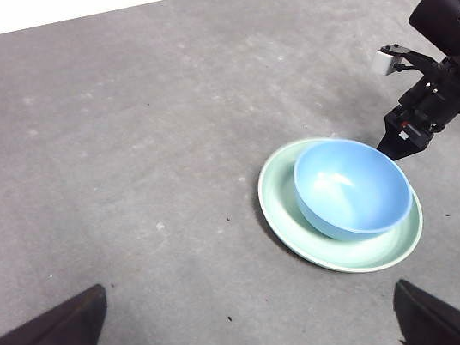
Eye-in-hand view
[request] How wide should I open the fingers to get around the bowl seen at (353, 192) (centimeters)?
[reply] 14.0 cm
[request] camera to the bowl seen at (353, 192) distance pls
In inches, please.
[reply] 19.9 in
